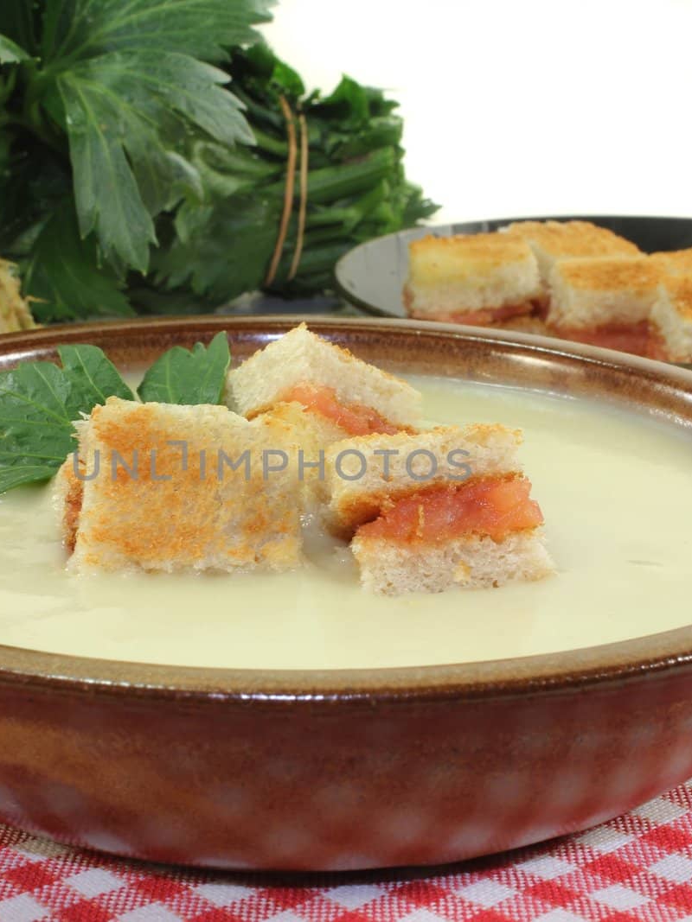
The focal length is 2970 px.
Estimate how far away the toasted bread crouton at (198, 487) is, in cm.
46.4
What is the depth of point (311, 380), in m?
0.51
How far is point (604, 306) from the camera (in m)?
0.71
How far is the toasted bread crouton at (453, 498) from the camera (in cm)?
46.1
